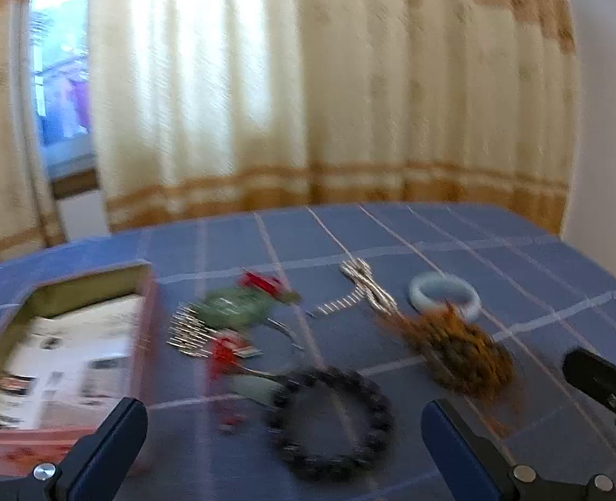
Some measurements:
farther of the spot at column 436, row 427 and the spot at column 198, row 116: the spot at column 198, row 116
farther of the spot at column 492, row 73 and the spot at column 220, row 442: the spot at column 492, row 73
farther of the spot at column 515, row 424 and the spot at column 532, row 293: the spot at column 532, row 293
lens-to-spot at column 219, row 124 distance: 29.3 inches
distance between the spot at column 515, row 424 and the spot at column 492, row 73: 46.9 inches
